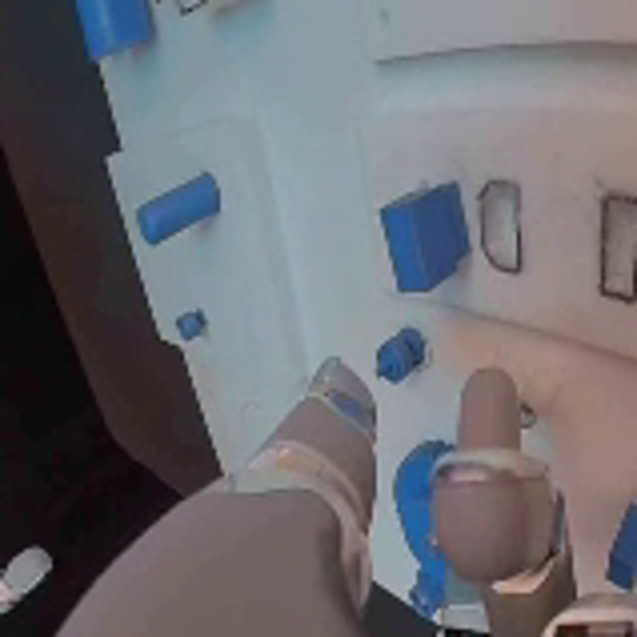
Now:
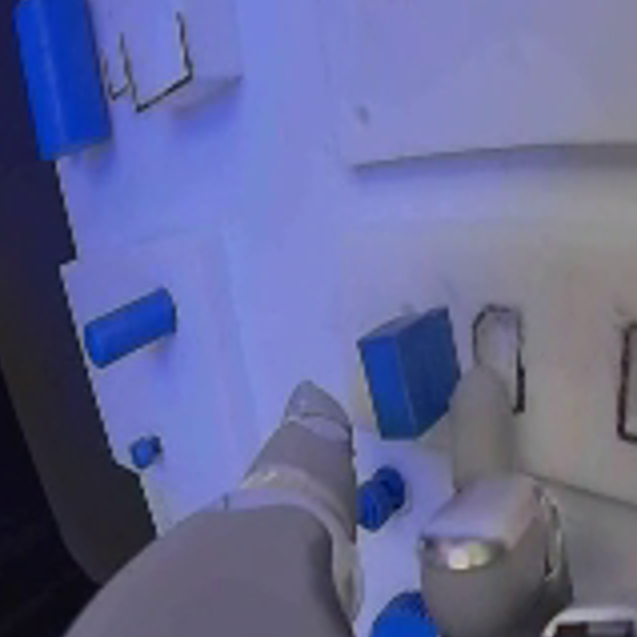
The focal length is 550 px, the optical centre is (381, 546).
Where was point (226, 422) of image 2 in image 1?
[264, 289]
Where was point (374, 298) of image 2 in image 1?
[394, 173]
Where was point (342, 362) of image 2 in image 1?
[366, 231]
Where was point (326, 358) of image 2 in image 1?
[352, 229]
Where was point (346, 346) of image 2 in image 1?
[370, 215]
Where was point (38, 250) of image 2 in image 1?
[82, 143]
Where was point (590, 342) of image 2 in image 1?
[576, 211]
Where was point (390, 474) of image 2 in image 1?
[411, 333]
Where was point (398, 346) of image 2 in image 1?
[414, 214]
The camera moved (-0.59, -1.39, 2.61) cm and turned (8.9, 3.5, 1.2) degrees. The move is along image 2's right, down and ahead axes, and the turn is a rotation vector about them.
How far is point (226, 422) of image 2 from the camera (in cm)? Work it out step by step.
In image 1: (264, 289)
Lens distortion: too large to triangulate
Estimated depth ≈ 20.9 cm
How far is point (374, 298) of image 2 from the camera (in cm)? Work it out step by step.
In image 1: (394, 173)
Lens distortion: too large to triangulate
Estimated depth ≈ 14.9 cm
